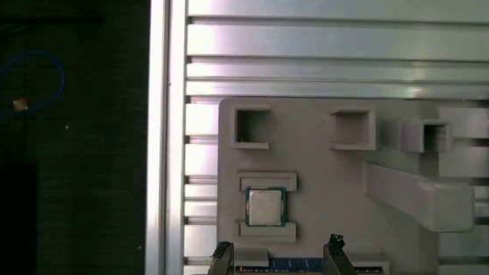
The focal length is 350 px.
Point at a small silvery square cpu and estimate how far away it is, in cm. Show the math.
Location: (265, 202)
Edge pixels: (246, 207), (285, 207)
Size in the image = 285 − 246 = 39 px
Real size ≈ 3.6 cm
Distance from the camera = focal length × real size / size in the image = 350 × 3.6 / 39 = 32.3 cm
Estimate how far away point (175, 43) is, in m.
0.348
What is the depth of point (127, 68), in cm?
119.9
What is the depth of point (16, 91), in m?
1.192
